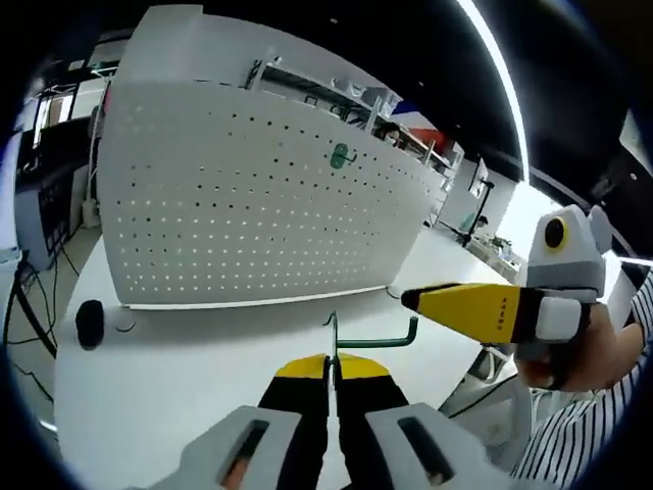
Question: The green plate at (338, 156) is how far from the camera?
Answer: It's roughly 33.3 centimeters from the lens.

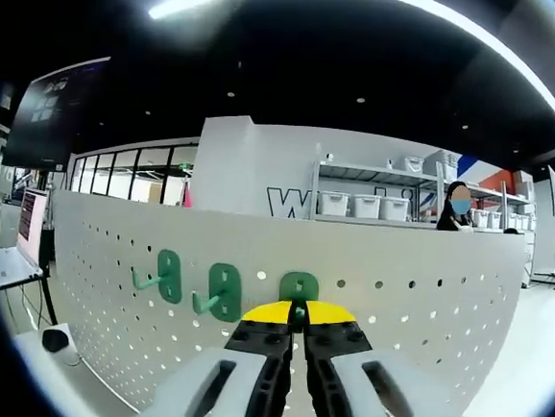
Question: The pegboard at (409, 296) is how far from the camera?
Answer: It's roughly 10.9 centimeters from the lens.

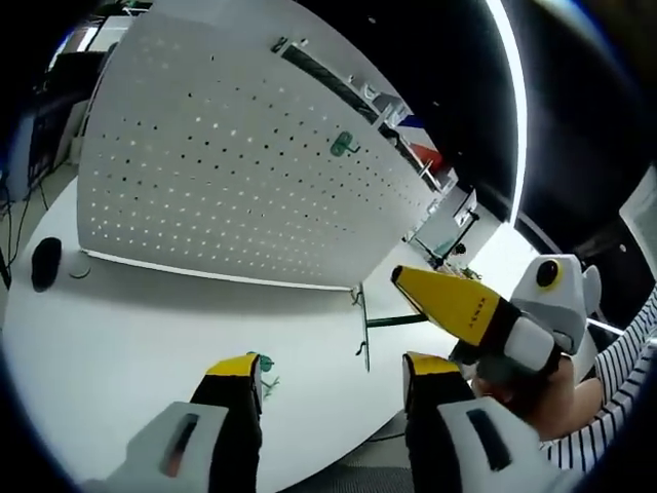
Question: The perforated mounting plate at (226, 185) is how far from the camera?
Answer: It's roughly 27.2 centimeters from the lens.

